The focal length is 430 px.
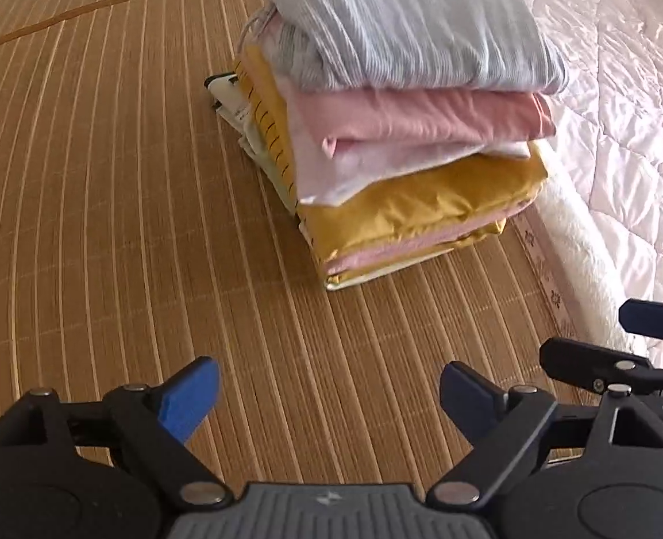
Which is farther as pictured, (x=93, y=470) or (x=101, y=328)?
(x=101, y=328)

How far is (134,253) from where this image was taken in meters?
0.339

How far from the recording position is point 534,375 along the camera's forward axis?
0.315 metres

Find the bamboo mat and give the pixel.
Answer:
(44,191)

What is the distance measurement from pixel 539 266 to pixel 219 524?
370 mm

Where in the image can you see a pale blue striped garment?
(406, 14)

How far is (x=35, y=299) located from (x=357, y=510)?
367 millimetres

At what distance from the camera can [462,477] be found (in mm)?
66

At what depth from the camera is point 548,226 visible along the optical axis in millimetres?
367

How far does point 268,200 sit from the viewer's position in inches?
14.14

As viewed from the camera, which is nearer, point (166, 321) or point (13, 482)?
point (13, 482)

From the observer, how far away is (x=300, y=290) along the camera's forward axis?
1.087 feet

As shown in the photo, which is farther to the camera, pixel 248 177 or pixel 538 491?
pixel 248 177

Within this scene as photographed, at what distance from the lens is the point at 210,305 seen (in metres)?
0.324

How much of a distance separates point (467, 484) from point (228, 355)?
26.5 cm

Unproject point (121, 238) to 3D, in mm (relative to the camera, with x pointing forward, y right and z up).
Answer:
(344, -184, 29)

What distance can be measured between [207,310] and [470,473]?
0.282 metres

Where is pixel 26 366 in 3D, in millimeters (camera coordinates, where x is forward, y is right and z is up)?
(287, -258, -79)

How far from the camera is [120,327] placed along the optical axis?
31.1 centimetres
